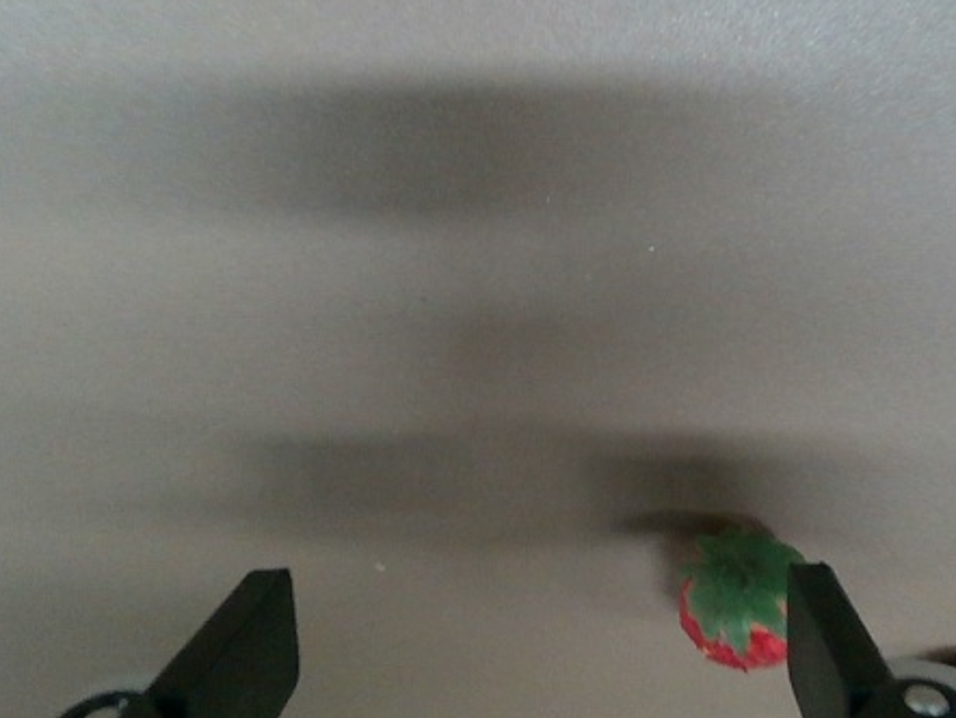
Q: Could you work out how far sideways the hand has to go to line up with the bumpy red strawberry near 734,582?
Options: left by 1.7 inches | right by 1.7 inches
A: right by 1.7 inches
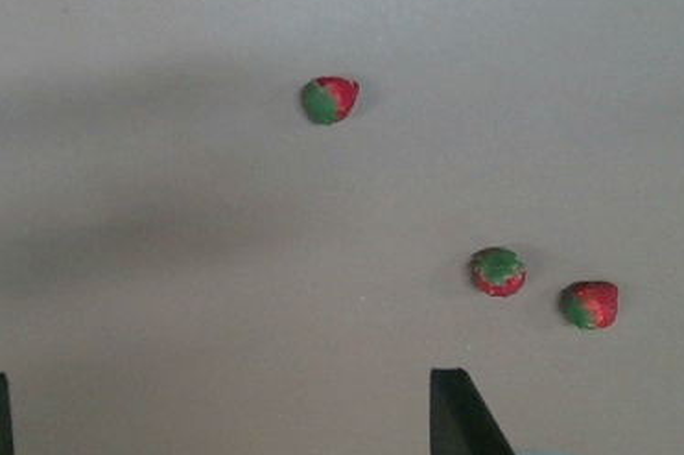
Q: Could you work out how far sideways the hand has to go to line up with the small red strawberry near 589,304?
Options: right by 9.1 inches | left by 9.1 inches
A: right by 9.1 inches
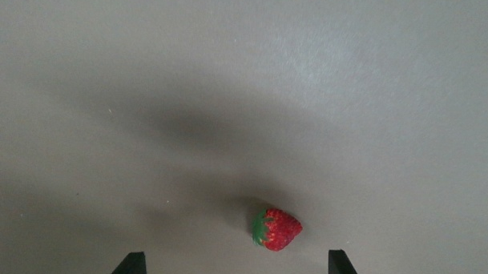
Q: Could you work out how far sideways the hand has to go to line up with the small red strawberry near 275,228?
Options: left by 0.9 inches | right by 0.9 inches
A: right by 0.9 inches
